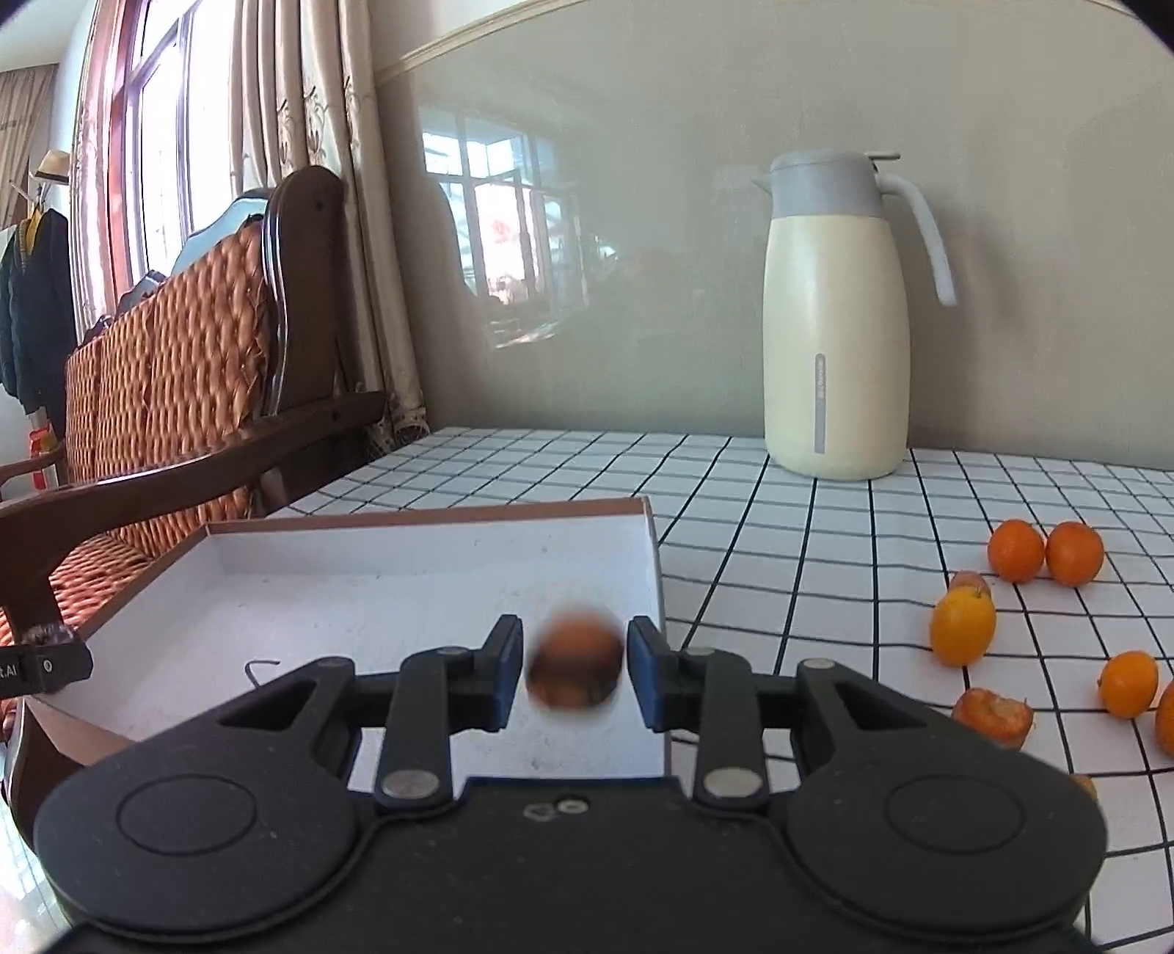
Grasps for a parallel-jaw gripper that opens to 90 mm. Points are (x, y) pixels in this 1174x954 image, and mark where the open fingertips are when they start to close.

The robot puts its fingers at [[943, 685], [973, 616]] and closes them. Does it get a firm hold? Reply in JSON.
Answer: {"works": true}

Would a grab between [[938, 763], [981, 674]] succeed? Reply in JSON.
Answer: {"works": false, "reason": "misses"}

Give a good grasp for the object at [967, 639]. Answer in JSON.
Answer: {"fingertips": [[908, 628], [1007, 658]]}

